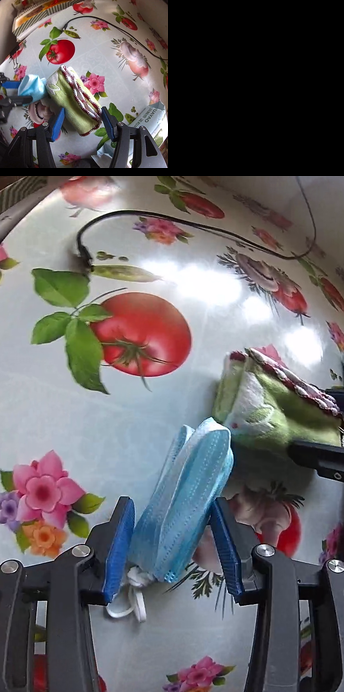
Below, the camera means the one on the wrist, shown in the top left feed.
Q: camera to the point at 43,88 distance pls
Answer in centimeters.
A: 12.6 centimeters
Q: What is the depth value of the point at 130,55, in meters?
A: 0.160 meters
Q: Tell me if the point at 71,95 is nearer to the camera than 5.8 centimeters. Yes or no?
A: no
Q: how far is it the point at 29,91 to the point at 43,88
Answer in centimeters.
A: 2.7 centimeters
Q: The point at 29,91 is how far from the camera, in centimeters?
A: 11.3 centimeters
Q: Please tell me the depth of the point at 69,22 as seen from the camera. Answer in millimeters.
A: 175 millimeters
